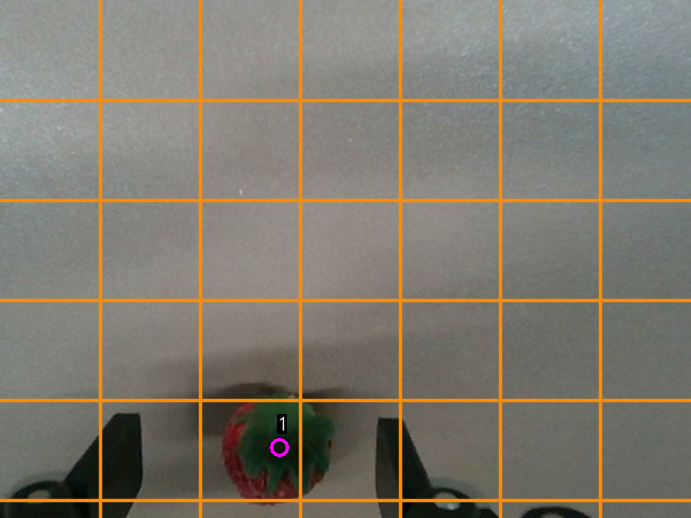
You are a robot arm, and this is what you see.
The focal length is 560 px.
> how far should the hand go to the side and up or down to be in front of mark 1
0.3 inches to the right; 0.3 inches up.
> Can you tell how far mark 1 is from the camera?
~6.0 inches.
